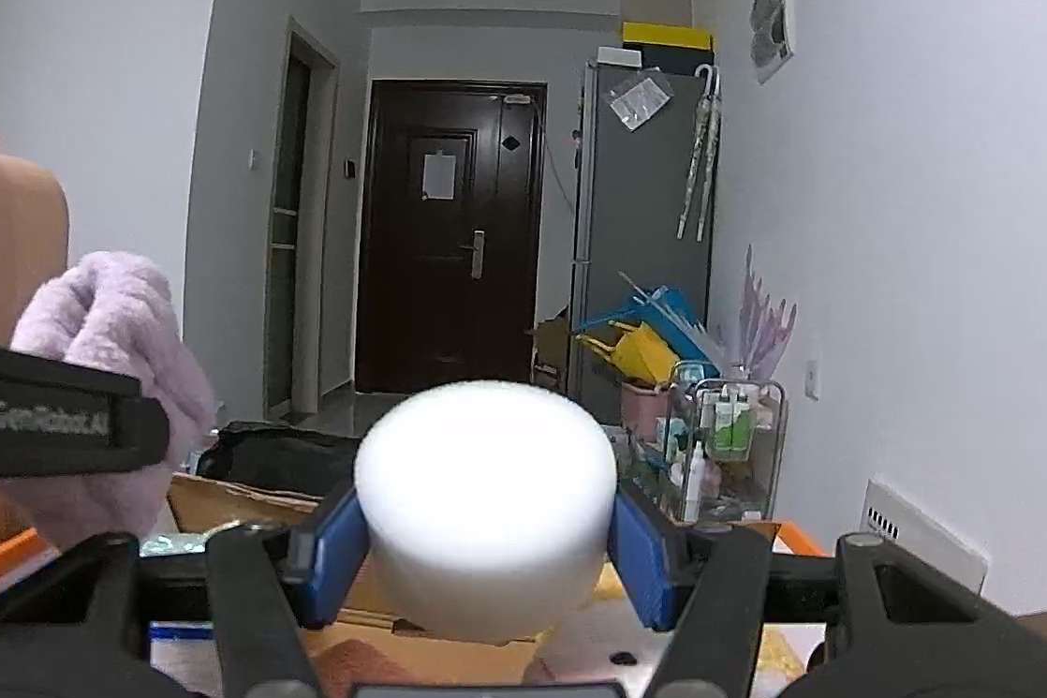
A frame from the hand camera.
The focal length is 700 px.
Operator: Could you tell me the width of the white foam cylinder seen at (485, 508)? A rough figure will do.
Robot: Best guess: 5 cm.
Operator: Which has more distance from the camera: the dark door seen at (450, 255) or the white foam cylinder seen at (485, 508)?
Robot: The dark door, by depth.
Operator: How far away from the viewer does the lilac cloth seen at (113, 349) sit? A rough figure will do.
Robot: That's 17 cm.
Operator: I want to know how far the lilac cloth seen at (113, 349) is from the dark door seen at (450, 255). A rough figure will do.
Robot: Looks like 443 cm.
